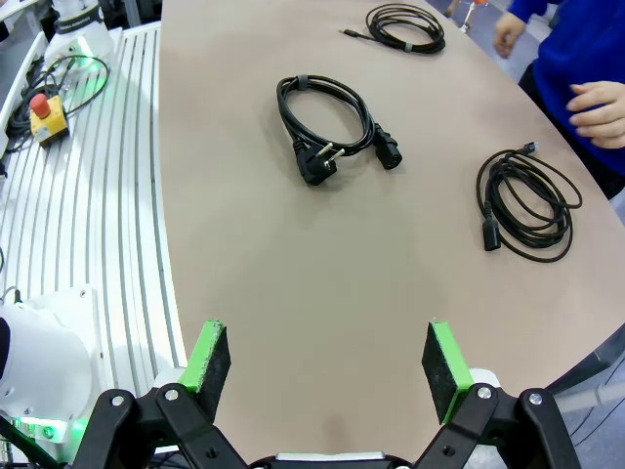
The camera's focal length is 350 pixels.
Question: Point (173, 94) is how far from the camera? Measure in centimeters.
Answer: approx. 43.1 cm

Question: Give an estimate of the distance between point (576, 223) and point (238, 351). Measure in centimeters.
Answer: approx. 43.6 cm

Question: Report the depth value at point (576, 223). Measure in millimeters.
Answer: approx. 375 mm

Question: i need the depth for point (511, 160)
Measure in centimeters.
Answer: approx. 41.0 cm

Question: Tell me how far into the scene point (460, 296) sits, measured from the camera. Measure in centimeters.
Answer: approx. 31.6 cm

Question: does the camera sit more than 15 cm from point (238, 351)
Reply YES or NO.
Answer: YES

